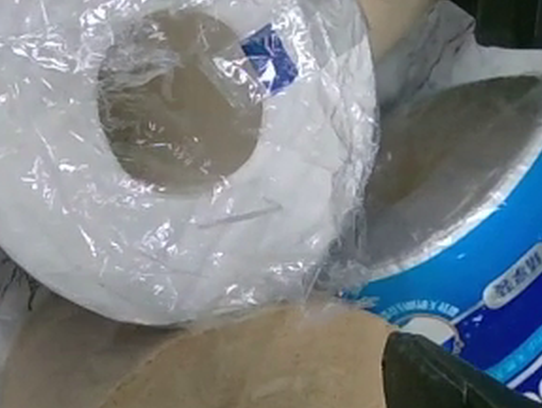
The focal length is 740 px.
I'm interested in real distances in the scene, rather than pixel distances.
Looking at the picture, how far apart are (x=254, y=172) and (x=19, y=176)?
0.169ft

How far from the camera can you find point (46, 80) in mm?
149

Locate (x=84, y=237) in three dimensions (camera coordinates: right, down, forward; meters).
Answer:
(-0.039, 0.007, 0.152)

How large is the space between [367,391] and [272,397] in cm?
2.8

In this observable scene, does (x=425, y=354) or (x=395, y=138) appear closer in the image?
(x=425, y=354)

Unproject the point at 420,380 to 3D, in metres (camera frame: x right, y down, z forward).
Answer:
(0.025, 0.030, 0.127)

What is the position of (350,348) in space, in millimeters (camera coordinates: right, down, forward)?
(20, 37, 188)

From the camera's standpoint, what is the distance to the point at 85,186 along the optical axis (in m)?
0.153

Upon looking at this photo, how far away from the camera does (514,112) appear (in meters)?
0.237

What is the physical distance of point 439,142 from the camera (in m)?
0.252

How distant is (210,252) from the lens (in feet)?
0.542

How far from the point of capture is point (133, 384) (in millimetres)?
162

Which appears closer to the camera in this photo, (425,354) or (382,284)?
(425,354)

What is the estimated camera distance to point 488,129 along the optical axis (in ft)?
0.785

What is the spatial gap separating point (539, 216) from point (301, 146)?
0.085 m

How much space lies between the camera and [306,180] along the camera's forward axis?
17.4 centimetres

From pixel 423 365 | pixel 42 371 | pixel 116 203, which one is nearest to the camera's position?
pixel 423 365

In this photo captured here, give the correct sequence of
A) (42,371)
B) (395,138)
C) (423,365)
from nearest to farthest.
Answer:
1. (423,365)
2. (42,371)
3. (395,138)

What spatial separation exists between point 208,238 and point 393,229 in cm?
7.5

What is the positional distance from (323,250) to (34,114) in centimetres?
7.5

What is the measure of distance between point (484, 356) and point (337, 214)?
75mm

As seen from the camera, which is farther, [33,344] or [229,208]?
[33,344]

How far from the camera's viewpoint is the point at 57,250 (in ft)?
0.492
